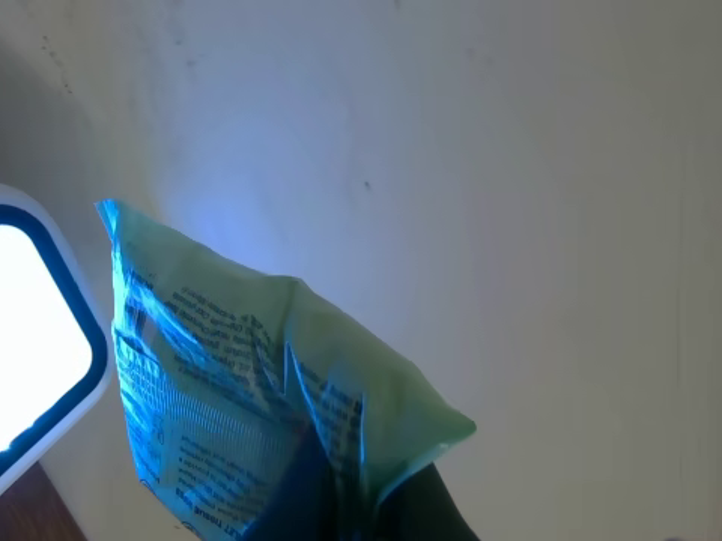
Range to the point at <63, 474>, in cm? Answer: 27.5
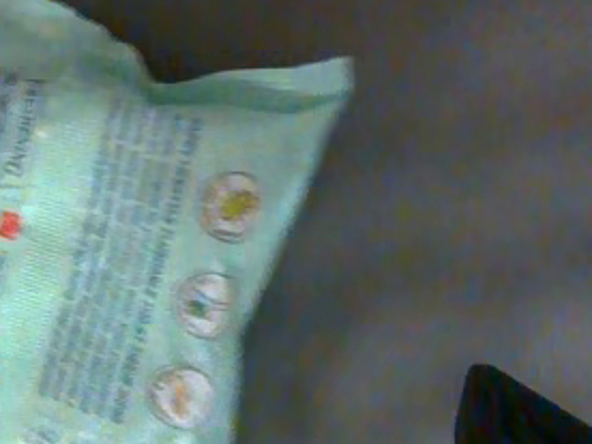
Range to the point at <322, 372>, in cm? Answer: 15.5
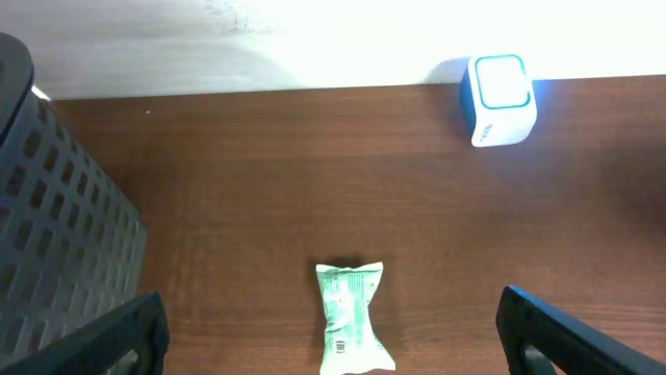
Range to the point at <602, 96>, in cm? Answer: 58.1
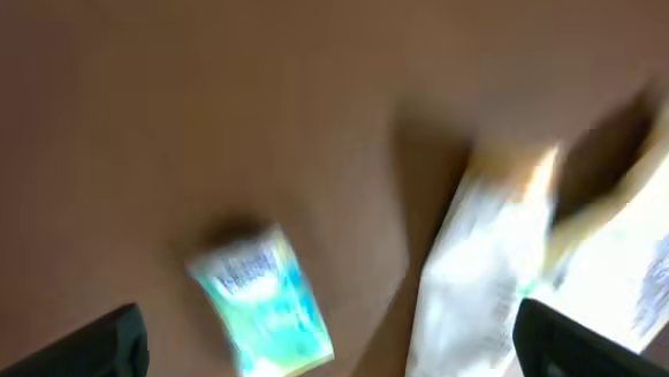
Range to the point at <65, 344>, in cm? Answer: 7.3
